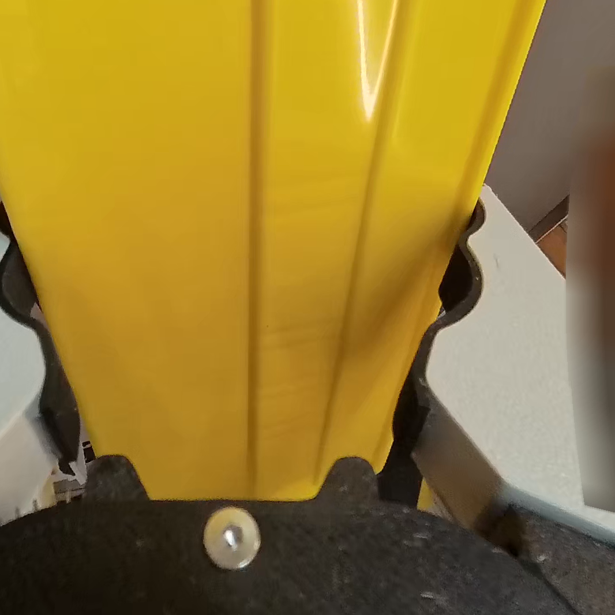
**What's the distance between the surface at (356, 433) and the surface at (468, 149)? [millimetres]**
The vector from the surface at (356, 433) to the surface at (468, 149) has a length of 100 mm.

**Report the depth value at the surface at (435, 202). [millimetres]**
The scene depth at the surface at (435, 202) is 108 mm.

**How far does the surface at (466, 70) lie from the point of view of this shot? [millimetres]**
By my estimate, the surface at (466, 70) is 87 mm from the camera.

